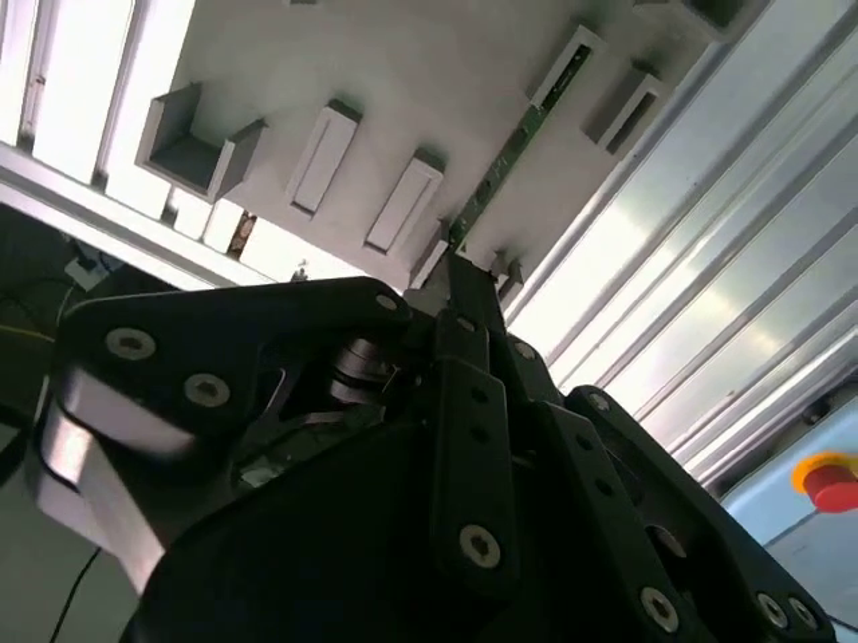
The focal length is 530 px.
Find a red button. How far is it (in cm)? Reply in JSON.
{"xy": [830, 481], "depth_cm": 31.3}
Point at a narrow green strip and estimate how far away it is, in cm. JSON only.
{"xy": [516, 141], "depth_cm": 25.3}
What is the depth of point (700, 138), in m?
0.263
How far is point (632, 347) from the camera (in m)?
0.330
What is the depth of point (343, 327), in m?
0.104
